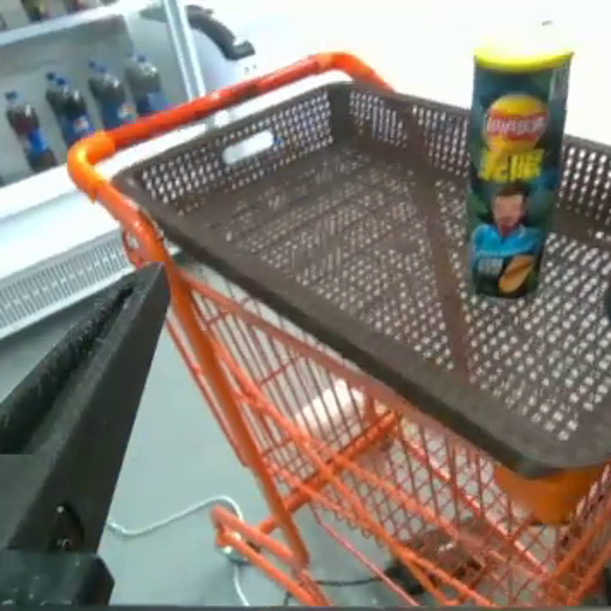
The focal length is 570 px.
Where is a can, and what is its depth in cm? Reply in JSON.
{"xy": [520, 80], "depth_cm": 38.3}
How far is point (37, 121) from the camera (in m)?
1.590
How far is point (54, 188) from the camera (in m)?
1.579
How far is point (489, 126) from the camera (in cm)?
41.2
